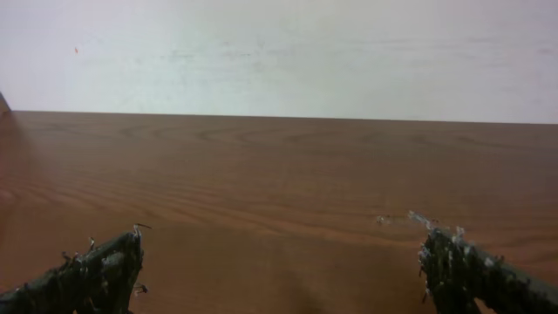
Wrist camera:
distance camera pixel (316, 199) Depth: 14.8 in.
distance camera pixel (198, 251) Depth: 12.5 in.
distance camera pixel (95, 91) Depth: 29.3 in.
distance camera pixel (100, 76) Depth: 28.2 in.
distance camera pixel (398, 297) Depth: 9.9 in.
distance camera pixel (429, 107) Depth: 21.8 in.
